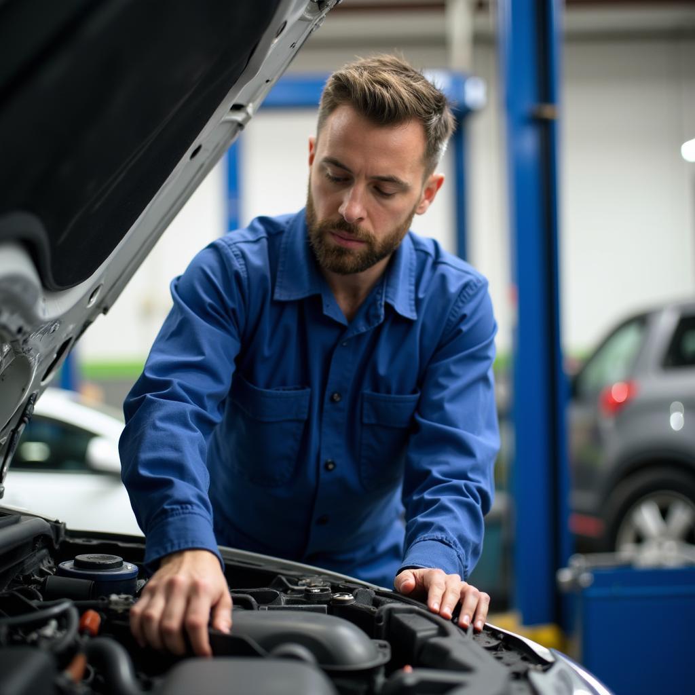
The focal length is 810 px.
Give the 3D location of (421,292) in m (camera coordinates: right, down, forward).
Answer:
(0.16, -0.11, 1.69)

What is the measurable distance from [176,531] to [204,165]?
0.73 metres

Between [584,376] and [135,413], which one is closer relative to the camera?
[135,413]

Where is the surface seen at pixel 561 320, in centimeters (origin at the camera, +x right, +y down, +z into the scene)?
(94, -12, 354)

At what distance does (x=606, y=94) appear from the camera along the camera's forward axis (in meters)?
9.03

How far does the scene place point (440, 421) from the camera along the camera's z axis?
156cm

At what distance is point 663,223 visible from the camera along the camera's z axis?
351 inches

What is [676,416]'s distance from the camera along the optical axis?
4.04 m

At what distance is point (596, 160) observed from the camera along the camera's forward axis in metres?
8.96

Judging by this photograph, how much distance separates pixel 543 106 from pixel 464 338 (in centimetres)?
224

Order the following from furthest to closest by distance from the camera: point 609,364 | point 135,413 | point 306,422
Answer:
point 609,364 > point 306,422 > point 135,413

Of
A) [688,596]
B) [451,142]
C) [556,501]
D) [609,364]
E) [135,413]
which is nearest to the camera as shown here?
[135,413]

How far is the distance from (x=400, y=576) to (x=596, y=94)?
28.9ft

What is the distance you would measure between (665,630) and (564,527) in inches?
29.9

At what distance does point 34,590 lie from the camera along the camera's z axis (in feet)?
3.96

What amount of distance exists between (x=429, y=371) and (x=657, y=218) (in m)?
8.10

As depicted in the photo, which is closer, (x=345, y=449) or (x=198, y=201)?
(x=345, y=449)

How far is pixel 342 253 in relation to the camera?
152 centimetres

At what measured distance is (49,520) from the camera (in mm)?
1504

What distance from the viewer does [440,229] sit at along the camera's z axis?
868 centimetres

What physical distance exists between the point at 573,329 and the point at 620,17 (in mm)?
3411

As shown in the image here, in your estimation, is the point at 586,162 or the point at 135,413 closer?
the point at 135,413

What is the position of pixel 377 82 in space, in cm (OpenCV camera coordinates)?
(6, -49, 150)
